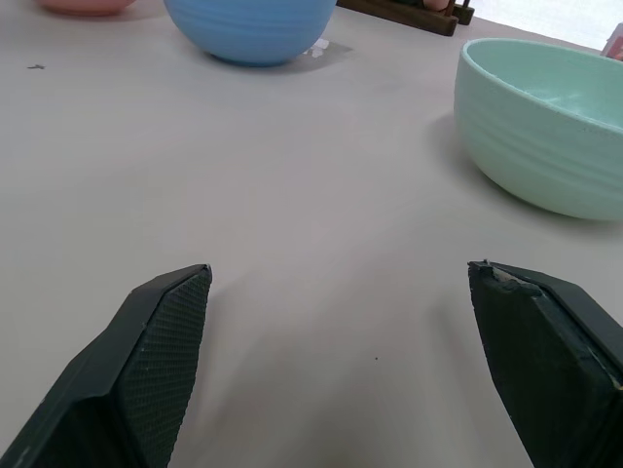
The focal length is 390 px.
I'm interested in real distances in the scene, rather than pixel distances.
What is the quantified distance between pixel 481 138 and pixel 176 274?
0.15 metres

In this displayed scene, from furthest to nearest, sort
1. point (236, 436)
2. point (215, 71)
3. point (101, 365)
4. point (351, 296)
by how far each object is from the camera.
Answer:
point (215, 71)
point (351, 296)
point (236, 436)
point (101, 365)

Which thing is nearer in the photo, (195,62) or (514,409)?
(514,409)

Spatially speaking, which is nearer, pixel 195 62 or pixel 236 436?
pixel 236 436

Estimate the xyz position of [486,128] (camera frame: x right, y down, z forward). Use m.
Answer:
(0.082, -0.048, 0.173)

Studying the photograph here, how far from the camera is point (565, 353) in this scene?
0.06 meters

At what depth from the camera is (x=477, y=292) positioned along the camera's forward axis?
0.318 ft

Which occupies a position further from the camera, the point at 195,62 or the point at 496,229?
the point at 195,62

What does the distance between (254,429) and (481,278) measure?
68 millimetres

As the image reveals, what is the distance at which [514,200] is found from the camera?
199 mm

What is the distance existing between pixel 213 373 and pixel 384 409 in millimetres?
47

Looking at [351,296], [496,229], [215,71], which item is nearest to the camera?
[351,296]

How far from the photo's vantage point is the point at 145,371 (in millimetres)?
64

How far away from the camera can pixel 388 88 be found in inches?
11.98

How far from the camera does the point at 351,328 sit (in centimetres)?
12.2

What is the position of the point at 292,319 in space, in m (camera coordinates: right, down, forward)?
(-0.004, 0.027, 0.122)

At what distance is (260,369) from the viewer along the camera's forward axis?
0.11 meters

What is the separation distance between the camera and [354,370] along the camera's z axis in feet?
0.36

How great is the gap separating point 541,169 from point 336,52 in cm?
25.4

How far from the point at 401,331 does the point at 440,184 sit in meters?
0.11

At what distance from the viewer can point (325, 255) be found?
0.14m

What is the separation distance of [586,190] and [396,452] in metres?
0.14

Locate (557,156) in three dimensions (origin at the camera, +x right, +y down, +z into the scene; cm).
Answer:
(10.3, -3.2, 15.6)
